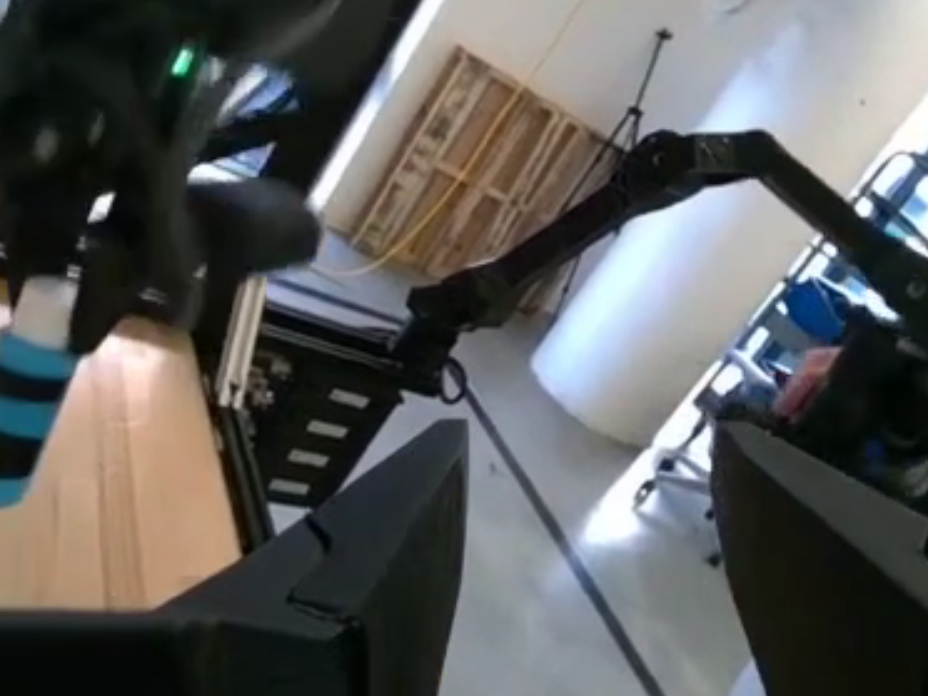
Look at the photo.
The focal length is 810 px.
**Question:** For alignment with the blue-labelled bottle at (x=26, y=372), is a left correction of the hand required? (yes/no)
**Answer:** yes

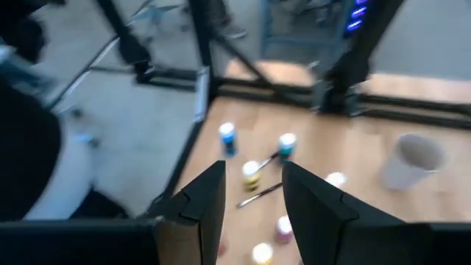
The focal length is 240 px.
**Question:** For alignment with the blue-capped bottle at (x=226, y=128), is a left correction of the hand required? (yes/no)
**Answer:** yes

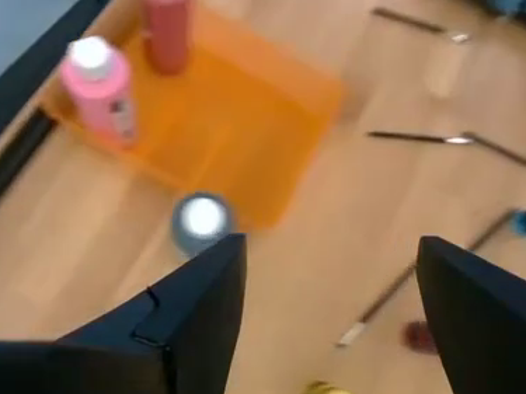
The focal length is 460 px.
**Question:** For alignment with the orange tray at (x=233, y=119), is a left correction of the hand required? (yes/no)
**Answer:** yes

